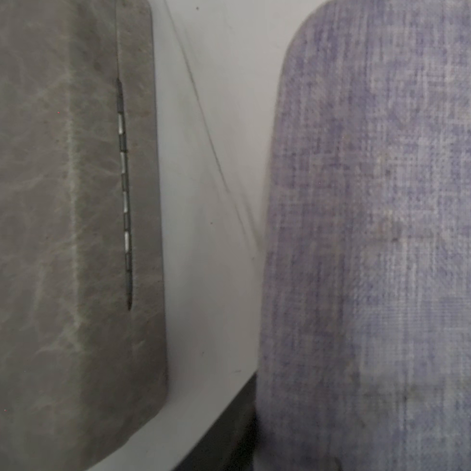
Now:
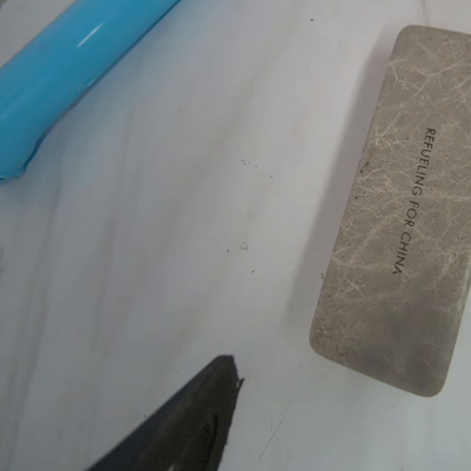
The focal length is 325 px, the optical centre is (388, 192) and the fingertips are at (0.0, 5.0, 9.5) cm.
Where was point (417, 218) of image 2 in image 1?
out of view
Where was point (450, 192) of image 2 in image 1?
[19, 180]
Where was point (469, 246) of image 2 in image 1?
[59, 244]
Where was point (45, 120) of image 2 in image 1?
out of view
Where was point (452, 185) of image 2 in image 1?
[19, 168]
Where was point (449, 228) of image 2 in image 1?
[30, 231]
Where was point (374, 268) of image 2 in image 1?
out of view
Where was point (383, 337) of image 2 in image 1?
out of view
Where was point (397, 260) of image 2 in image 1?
out of view
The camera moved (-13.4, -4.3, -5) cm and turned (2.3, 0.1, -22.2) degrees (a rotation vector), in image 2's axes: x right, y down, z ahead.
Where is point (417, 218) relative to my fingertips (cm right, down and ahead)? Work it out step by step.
Same point in image 1: out of view, so can't triangulate
Depth by eye ≈ 15.1 cm
Right of the camera = (x − centre x) × depth / focal length = (417 − 388) × 15.1 / 325 = 1.3 cm
Down from the camera = (y − centre y) × depth / focal length = (218 − 192) × 15.1 / 325 = 1.2 cm
Offset = (right, down, depth) − fingertips = (1.3, 1.2, 15.1) − (0.0, 5.0, 9.5) = (1.3, -3.8, 5.6) cm
If I closed now, would that point be between the fingertips? no
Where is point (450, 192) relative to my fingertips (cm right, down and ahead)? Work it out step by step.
Same point in image 1: (19, 180)
Lens distortion: small
With the camera's turn undone = (19, 180) rotated by (-2.3, -0.1, 22.2) degrees = (50, 55)
Shift in x = 50 − 450 = -400 px
Pixels from centre = 50 − 388 = -338 px
Depth = (focal length × move right − pixels from centre × move ahead) / shift = (325 × (-13.4) − (-338) × (-5)) / (-400) = (-4355 − 1690) / (-400) = -6045 / (-400) = 15.1 cm
Right of the camera = (x − centre x) × depth / focal length = (450 − 388) × 15.1 / 325 = 2.9 cm
Down from the camera = (y − centre y) × depth / focal length = (192 − 192) × 15.1 / 325 = 0.0 cm
Offset = (right, down, depth) − fingertips = (2.9, 0.0, 15.1) − (0.0, 5.0, 9.5) = (2.9, -5.0, 5.6) cm
If I closed now, would that point be between the fingertips? no
